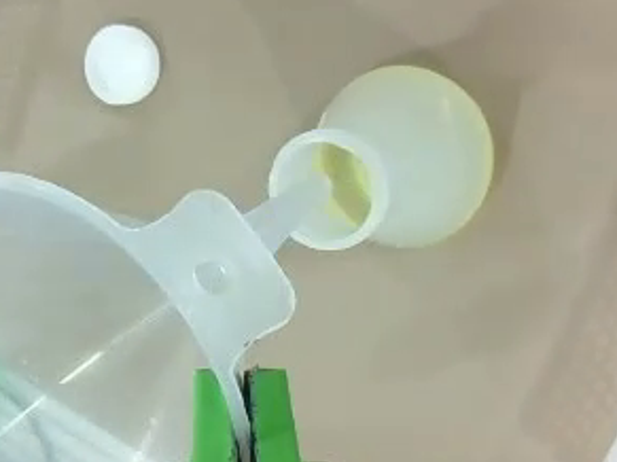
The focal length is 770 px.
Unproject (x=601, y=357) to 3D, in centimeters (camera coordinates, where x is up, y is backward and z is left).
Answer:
(-7.5, -43.9, -17.8)

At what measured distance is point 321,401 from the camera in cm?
50.2

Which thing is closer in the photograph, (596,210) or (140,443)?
(140,443)

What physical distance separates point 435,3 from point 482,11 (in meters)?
0.03

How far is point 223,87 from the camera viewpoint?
1.589ft

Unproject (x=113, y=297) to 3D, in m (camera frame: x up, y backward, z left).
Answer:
(-0.016, -0.180, 0.047)

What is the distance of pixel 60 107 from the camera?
20.72 inches

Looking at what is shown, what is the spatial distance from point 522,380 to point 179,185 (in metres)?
0.26

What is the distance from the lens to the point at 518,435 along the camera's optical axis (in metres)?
0.46

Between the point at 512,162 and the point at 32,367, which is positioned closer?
the point at 32,367

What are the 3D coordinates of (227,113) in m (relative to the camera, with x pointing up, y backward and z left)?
(0.075, -0.487, 0.051)

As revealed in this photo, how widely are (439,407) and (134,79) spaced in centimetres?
29.2

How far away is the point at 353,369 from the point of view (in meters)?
0.49

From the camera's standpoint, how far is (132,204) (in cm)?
52.1

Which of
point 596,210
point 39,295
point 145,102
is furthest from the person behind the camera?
point 145,102

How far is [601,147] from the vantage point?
0.42 meters

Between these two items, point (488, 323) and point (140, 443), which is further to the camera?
point (488, 323)

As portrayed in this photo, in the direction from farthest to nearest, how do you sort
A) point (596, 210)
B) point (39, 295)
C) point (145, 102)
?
point (145, 102) → point (596, 210) → point (39, 295)

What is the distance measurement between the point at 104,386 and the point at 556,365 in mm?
336

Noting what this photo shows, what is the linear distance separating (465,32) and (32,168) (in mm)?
323

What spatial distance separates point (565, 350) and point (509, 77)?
6.50 inches

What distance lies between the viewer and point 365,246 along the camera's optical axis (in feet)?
1.55

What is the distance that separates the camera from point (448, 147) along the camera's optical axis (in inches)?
16.55
